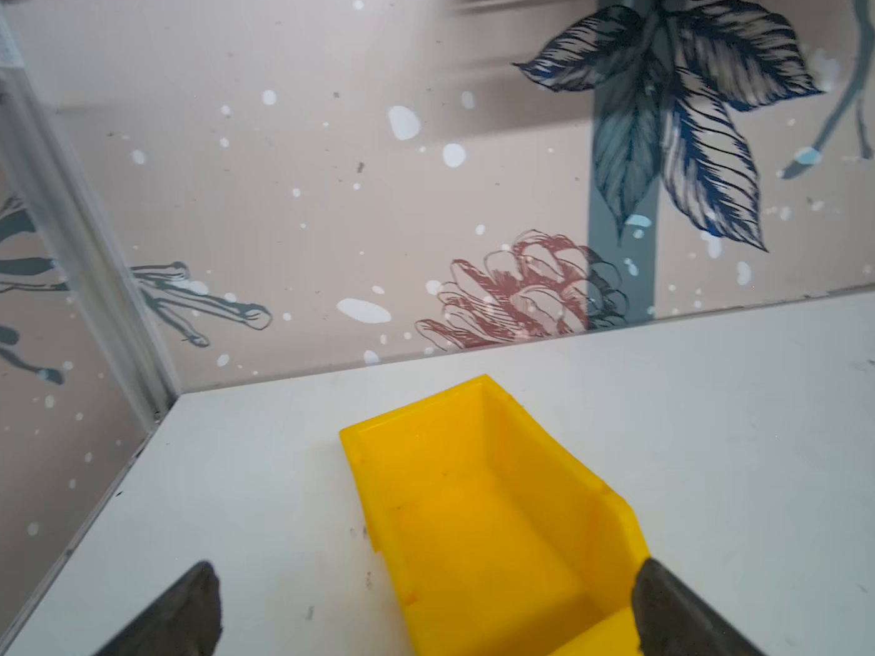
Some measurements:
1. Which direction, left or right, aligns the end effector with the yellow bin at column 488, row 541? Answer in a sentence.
With the gripper as reference, the yellow bin at column 488, row 541 sits to the right.
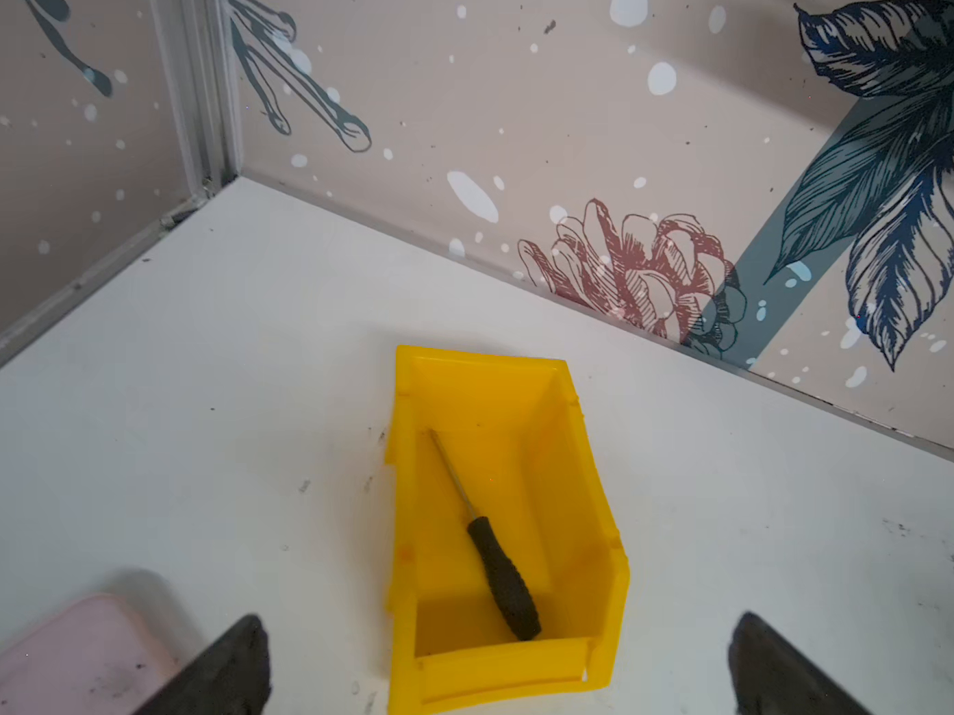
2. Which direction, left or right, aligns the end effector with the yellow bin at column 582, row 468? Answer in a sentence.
With the gripper as reference, the yellow bin at column 582, row 468 sits to the right.
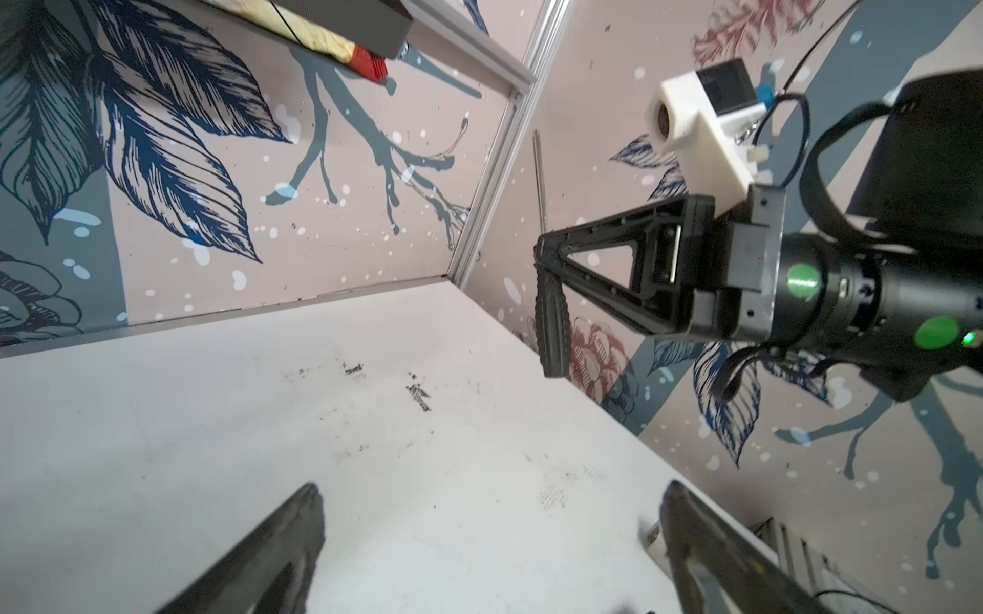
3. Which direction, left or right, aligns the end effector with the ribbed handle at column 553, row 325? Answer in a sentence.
With the gripper as reference, the ribbed handle at column 553, row 325 sits to the right.
